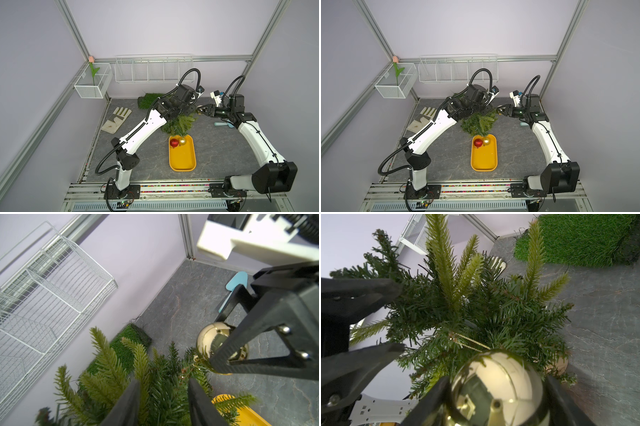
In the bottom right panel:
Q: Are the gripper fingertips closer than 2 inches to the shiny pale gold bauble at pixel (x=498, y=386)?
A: yes
